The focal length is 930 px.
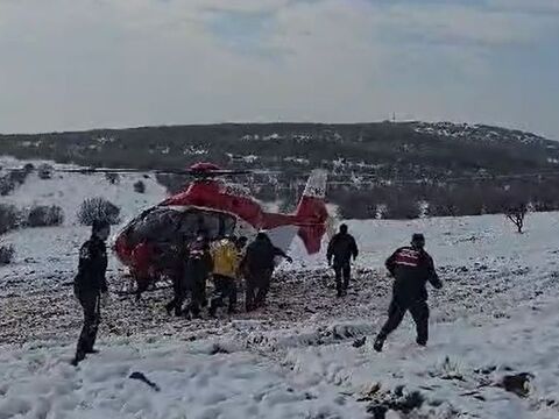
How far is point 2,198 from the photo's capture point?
70161mm

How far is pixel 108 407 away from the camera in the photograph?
35.7ft

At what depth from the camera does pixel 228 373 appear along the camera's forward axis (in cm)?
1216

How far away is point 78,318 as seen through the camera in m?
17.2

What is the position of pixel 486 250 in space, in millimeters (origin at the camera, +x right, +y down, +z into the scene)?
(7547, 1510, 33947)

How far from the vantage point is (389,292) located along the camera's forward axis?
66.4 ft

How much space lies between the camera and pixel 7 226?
179 feet

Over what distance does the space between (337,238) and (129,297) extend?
465 cm

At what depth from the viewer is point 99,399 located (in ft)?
36.3

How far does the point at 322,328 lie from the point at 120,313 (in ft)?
15.0

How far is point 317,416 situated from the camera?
420 inches

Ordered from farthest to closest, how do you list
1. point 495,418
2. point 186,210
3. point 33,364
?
point 186,210
point 33,364
point 495,418

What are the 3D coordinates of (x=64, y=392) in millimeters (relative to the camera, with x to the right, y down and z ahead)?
(-2601, 2220, 11247)

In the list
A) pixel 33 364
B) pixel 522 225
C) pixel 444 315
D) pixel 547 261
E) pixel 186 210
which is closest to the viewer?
pixel 33 364

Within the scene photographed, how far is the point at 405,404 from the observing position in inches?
426

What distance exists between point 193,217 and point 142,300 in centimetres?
205

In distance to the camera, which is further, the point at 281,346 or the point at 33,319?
the point at 33,319

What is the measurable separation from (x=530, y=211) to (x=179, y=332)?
41.6 meters

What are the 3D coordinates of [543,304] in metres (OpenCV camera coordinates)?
(4.87, 1.75, 17.18)

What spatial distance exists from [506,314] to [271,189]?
64010 mm

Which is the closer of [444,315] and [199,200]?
[444,315]

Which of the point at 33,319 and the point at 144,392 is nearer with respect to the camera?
the point at 144,392

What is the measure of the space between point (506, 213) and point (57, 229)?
84.6 feet
